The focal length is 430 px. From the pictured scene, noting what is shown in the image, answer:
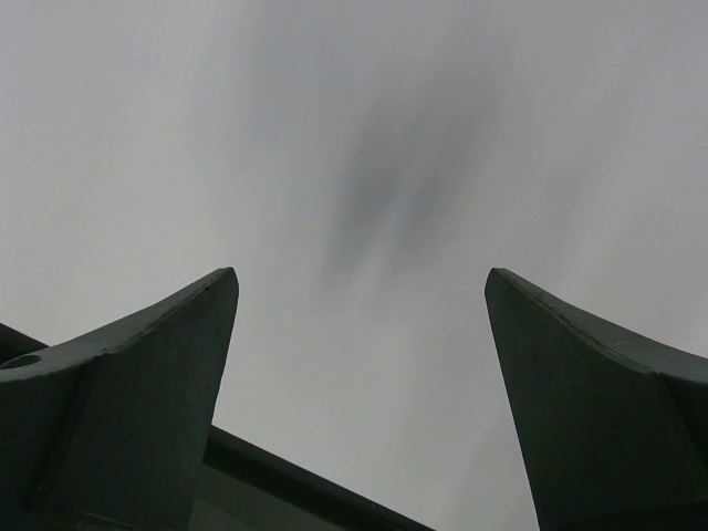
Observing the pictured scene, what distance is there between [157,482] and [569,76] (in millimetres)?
289

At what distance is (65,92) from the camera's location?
28.2 centimetres

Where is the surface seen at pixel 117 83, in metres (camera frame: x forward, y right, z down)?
(0.279, -0.157, -0.121)

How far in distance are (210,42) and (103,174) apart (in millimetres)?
113

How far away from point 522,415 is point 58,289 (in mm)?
316

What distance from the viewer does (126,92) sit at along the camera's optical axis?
0.279 meters

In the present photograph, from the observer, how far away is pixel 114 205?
29.0 centimetres

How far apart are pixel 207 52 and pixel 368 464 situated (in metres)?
0.296

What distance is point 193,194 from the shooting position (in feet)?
0.936

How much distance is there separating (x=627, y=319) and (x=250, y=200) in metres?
0.257

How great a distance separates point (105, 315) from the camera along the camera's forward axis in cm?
30.2

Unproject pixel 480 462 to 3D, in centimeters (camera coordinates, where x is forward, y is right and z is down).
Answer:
(29.8, 8.4, 13.5)

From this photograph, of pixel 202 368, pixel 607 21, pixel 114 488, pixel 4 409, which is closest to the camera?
pixel 4 409

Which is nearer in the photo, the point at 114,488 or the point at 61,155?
the point at 114,488

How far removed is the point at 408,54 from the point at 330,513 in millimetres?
316

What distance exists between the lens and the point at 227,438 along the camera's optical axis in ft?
1.009

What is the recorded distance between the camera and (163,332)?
9.6cm

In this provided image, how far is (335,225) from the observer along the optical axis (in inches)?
11.09

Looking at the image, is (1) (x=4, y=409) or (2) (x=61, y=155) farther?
(2) (x=61, y=155)

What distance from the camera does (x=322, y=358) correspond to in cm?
29.5

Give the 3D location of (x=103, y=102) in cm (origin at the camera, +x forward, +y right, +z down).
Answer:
(28.1, -16.8, -10.9)

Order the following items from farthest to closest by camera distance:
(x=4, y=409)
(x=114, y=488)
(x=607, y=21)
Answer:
1. (x=607, y=21)
2. (x=114, y=488)
3. (x=4, y=409)

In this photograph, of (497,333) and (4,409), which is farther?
(497,333)
